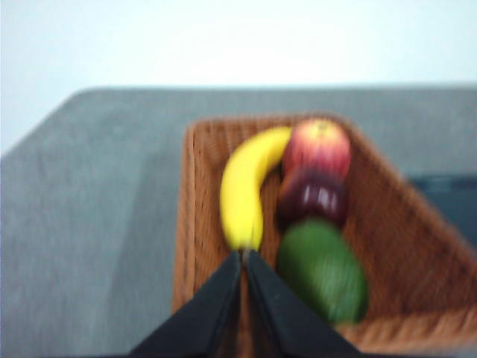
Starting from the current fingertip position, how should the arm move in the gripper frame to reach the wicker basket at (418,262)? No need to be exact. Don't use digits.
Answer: Thirteen centimetres to the right / seven centimetres down / eleven centimetres forward.
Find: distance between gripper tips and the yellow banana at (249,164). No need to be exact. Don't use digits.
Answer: Twenty-two centimetres.
